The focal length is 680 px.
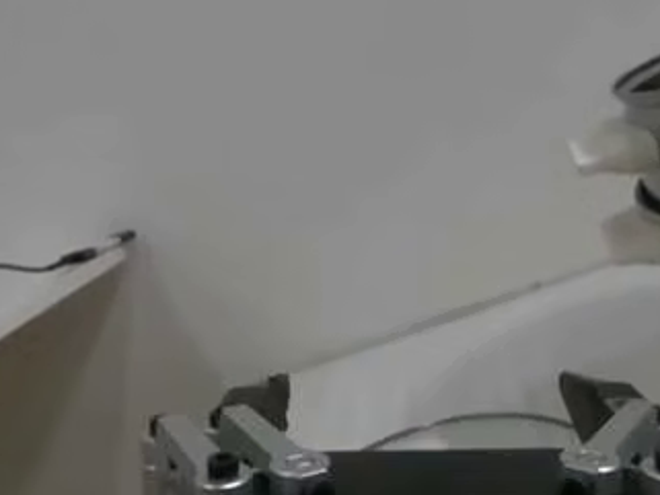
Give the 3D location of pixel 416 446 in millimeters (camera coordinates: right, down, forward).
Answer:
(69, 156, 530)

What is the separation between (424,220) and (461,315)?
11.5 cm

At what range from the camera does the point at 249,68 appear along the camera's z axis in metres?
0.717

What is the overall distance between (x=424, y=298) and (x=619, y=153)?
1.357 ft

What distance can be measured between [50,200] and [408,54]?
42.7cm

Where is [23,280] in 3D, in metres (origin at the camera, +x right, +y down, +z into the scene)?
(-0.301, 0.032, 0.697)

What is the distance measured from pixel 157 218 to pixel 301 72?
0.750ft

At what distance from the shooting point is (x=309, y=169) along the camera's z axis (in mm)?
736

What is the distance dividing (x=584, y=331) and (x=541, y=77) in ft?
0.881

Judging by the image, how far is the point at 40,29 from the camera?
2.409ft

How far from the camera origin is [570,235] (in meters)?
0.722

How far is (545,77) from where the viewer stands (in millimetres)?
682

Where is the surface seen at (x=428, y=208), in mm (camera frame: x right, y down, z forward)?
(109, -43, 732)

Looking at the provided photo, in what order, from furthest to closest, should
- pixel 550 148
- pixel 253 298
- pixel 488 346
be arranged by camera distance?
pixel 253 298 > pixel 550 148 > pixel 488 346

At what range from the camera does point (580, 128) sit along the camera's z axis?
0.692 m

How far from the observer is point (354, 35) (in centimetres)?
69.5

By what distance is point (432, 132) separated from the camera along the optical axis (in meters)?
0.711

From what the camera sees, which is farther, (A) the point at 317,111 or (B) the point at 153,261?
(B) the point at 153,261

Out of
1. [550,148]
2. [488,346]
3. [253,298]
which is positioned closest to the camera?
[488,346]

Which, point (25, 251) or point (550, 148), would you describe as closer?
point (550, 148)

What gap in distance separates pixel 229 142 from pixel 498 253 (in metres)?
0.318

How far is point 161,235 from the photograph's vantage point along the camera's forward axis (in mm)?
774

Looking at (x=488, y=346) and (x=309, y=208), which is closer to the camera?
(x=488, y=346)
